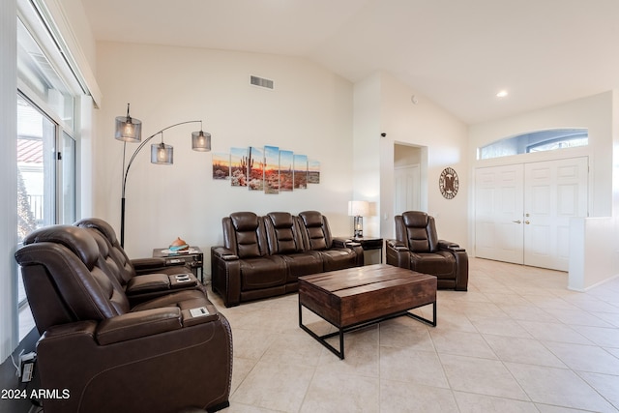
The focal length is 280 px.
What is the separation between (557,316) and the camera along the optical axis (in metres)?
3.08

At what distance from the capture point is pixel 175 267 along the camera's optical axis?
310 centimetres

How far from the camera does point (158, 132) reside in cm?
396

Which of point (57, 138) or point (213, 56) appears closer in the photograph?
point (57, 138)

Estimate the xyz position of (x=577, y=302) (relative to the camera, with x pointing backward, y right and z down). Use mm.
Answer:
(-3533, 3429, 1223)

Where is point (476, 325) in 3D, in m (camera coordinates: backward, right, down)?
(-2.85, 1.72, 1.23)

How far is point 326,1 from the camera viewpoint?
346 cm

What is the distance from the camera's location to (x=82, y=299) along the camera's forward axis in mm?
1409

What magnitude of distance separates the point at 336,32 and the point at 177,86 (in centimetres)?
250

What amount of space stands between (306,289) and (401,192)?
15.2 feet

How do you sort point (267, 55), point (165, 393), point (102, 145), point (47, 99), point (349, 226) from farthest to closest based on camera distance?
1. point (349, 226)
2. point (267, 55)
3. point (102, 145)
4. point (47, 99)
5. point (165, 393)

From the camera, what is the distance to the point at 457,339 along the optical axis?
8.38 feet

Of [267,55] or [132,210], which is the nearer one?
[132,210]

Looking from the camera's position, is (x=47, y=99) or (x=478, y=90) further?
(x=478, y=90)

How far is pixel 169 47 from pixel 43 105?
235 cm

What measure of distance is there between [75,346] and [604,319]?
4.69 metres

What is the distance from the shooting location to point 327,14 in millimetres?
3705

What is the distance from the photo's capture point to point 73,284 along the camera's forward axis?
138 centimetres

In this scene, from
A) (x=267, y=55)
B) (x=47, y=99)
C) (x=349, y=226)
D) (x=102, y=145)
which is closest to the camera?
(x=47, y=99)

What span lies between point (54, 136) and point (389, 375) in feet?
11.8

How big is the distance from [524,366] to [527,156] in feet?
16.0

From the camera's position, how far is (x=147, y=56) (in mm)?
3893

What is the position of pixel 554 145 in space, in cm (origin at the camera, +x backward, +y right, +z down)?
(-537, 476, -118)
